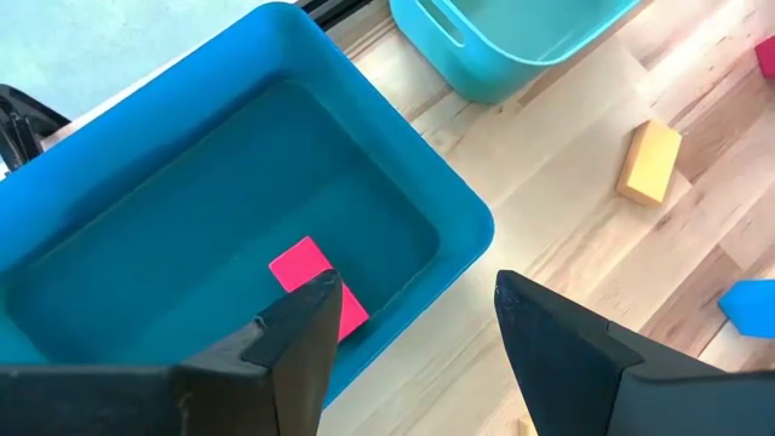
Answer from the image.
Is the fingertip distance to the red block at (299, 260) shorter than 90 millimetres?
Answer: no
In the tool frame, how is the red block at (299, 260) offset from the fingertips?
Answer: left 64 millimetres, down 45 millimetres and forward 113 millimetres
